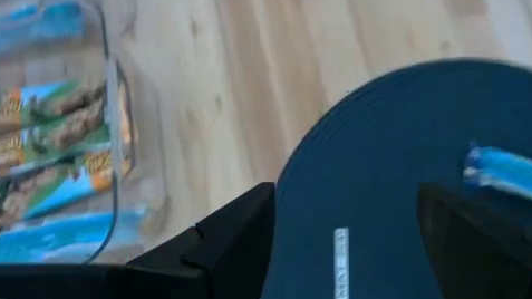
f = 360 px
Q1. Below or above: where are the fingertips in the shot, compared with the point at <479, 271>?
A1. above

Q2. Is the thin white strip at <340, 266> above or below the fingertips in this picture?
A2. below

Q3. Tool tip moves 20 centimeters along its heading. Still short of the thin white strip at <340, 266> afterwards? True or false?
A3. false

